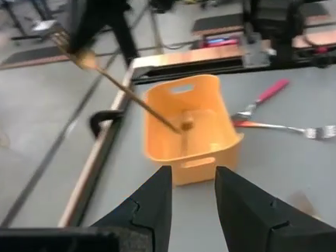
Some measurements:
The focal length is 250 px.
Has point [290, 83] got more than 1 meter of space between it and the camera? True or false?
False
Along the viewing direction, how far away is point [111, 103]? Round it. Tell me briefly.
Looks like 2.29 meters.
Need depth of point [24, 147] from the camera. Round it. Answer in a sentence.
It's roughly 2.05 meters from the lens.
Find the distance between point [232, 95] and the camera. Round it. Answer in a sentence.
Its depth is about 0.54 meters.
